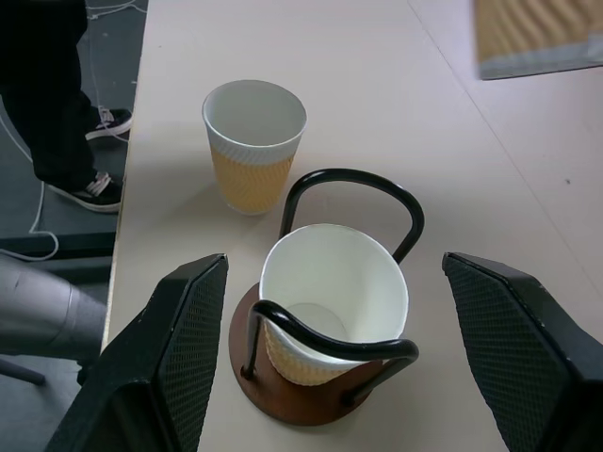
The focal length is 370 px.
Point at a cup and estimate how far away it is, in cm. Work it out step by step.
Pixel: (254, 120)
Endpoints: (247, 80), (273, 205)
Apparent span = √((273 - 247)² + (205 - 80)²) = 128 px
Real span ≈ 10.1 cm
Depth = focal length · real span / apparent span = 370 · 10.1 / 128 = 29.2 cm
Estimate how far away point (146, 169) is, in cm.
33.1
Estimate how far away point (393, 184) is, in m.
0.189
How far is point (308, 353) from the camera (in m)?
0.164
